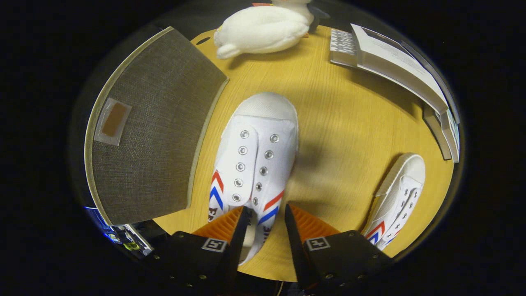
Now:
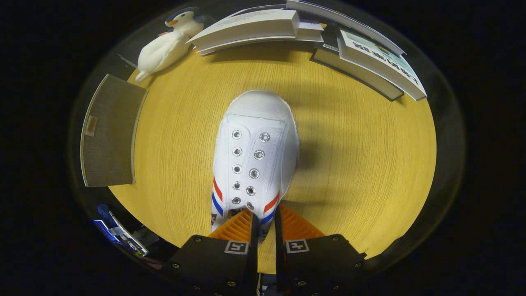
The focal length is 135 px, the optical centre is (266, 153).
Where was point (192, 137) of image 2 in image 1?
[340, 160]
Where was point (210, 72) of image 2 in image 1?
[347, 90]
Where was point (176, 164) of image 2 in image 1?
[312, 186]
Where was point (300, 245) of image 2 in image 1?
on the gripper
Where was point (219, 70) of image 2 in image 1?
[356, 92]
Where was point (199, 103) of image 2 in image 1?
[345, 124]
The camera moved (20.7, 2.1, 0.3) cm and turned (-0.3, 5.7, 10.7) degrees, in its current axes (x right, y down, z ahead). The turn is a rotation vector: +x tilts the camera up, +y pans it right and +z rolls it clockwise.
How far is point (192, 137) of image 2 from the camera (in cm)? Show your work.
In image 1: (340, 160)
Lens distortion: too large to triangulate
Estimated depth ≈ 18.7 cm
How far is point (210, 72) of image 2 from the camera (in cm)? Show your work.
In image 1: (347, 90)
Lens distortion: too large to triangulate
Estimated depth ≈ 19.6 cm
